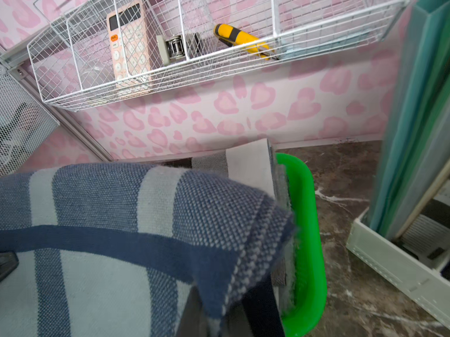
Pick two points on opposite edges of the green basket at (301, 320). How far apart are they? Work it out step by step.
Real span ≈ 23.2 cm
Edges: (299, 159), (305, 334)
Span in pixels = √((305 - 299)² + (334 - 159)²) = 175 px
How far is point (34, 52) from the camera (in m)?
0.484
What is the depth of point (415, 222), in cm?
25.8
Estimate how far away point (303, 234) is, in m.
0.282
